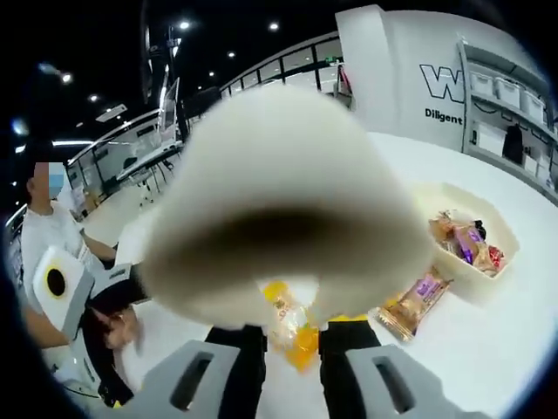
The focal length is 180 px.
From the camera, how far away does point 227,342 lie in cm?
6.3

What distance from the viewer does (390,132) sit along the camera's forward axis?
1.925 metres

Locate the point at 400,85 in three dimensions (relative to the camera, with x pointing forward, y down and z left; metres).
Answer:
(1.534, -1.648, -1.394)

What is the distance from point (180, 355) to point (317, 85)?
3.789 metres

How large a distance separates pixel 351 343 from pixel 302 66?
413.0cm

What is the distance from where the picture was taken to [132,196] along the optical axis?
2.789m

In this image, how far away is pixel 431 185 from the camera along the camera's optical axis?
0.271 metres

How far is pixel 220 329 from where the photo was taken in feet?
0.233

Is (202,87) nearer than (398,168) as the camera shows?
No

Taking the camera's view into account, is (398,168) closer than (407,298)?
No

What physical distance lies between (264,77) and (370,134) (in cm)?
423.3

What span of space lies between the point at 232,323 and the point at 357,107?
2630 millimetres

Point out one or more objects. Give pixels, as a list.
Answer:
- container [471, 262]

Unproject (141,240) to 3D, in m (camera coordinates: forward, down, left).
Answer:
(0.290, 0.047, 0.305)

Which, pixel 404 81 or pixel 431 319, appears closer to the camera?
pixel 431 319

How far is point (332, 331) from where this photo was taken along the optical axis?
0.237 ft

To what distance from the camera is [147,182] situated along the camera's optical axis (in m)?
2.889

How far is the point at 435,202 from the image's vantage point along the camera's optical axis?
9.65 inches
